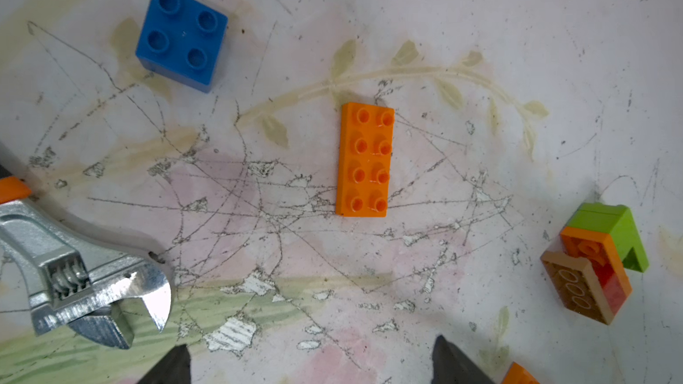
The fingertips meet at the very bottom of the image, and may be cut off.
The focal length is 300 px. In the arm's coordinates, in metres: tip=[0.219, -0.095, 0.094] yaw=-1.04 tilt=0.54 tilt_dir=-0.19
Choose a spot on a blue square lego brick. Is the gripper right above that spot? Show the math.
Blue square lego brick: pixel (182, 33)
Going straight down, the gripper lands at: (261, 277)
Offset right in the image ≈ -0.037 m
Offset up in the image ≈ 0.115 m
Image right, in the arm's axes = (cos(yaw), sin(yaw)) = (cos(-1.04), sin(-1.04)) = (0.506, -0.862)
Image up, in the arm's axes = (-sin(yaw), cos(yaw)) = (0.862, 0.506)
Move = offset right × image right + offset up × image up = -0.037 × (0.506, -0.862) + 0.115 × (0.862, 0.506) = (0.080, 0.090) m
New position = tip + move = (0.219, -0.095) + (0.080, 0.090) = (0.299, -0.005) m
Distance to move = √(0.080² + 0.090²) = 0.120 m
Lined up (within 0.02 m)? 0.120 ≥ 0.02, so no
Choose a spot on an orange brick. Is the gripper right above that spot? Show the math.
Orange brick: pixel (367, 121)
Going straight down, the gripper lands at: (261, 277)
Offset right in the image ≈ 0.060 m
Offset up in the image ≈ 0.084 m
Image right, in the arm's axes = (cos(yaw), sin(yaw)) = (cos(-1.04), sin(-1.04)) = (0.506, -0.862)
Image up, in the arm's axes = (-sin(yaw), cos(yaw)) = (0.862, 0.506)
Move = offset right × image right + offset up × image up = 0.060 × (0.506, -0.862) + 0.084 × (0.862, 0.506) = (0.103, -0.009) m
New position = tip + move = (0.219, -0.095) + (0.103, -0.009) = (0.322, -0.104) m
Distance to move = √(0.103² + (-0.009)²) = 0.103 m
Lined up (within 0.02 m)? 0.103 ≥ 0.02, so no
